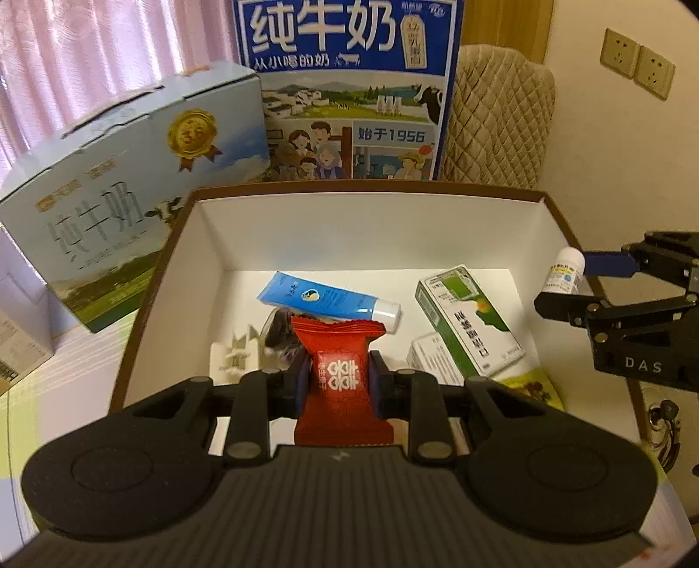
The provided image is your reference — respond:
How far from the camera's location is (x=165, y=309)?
0.223 meters

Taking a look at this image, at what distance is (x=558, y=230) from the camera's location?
251 millimetres

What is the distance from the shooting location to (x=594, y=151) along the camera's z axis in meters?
0.530

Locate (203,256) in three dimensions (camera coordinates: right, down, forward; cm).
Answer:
(-13.3, -2.2, 29.6)

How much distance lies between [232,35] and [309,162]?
88.7 cm

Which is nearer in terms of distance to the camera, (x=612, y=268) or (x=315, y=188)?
(x=612, y=268)

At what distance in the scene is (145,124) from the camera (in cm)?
21.1

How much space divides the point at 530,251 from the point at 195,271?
0.337 m

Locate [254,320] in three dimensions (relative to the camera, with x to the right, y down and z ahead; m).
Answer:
(-0.087, 0.042, 0.322)

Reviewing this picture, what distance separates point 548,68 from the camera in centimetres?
50.3

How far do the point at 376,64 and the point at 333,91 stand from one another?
5.6 cm

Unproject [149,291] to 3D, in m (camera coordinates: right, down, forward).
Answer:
(-0.138, 0.009, 0.206)

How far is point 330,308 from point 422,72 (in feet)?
0.852

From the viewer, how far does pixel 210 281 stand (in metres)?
0.314

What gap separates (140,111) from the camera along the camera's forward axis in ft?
0.688

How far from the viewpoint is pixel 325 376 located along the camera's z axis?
0.140 metres

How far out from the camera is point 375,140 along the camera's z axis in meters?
0.350

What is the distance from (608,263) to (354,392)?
0.195 metres

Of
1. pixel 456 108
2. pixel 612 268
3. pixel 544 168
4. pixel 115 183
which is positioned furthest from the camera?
pixel 544 168

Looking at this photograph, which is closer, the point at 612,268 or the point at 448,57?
the point at 612,268

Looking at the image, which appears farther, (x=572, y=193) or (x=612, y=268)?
(x=572, y=193)

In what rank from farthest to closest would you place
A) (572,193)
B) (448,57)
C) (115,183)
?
(572,193), (448,57), (115,183)

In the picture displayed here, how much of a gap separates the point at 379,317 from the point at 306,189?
13.2 cm
